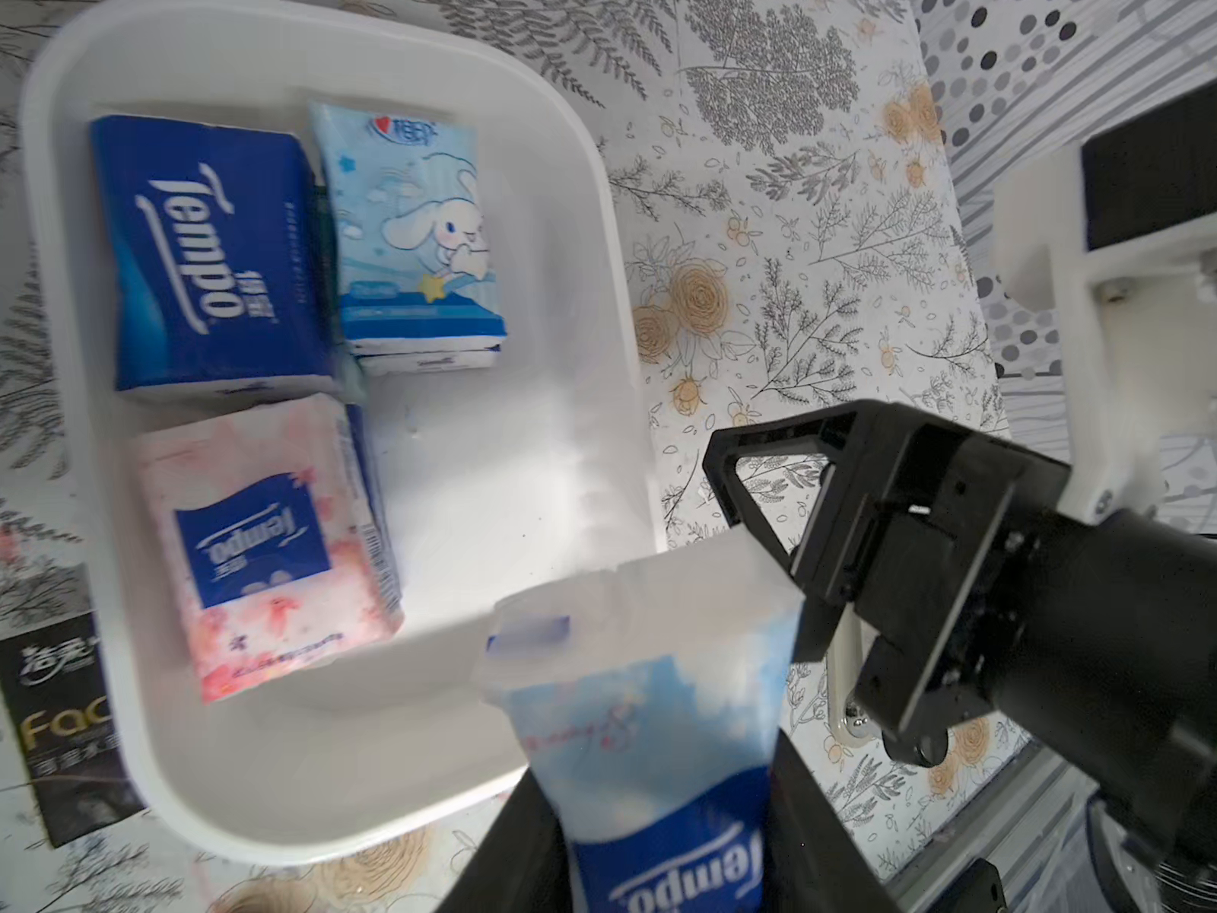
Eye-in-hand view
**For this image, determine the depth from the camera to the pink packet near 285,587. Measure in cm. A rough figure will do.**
14 cm.

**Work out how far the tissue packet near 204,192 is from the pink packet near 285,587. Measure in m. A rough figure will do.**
0.11 m.

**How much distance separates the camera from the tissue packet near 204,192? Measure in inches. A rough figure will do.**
6 in.

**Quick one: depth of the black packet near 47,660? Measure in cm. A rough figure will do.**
15 cm.

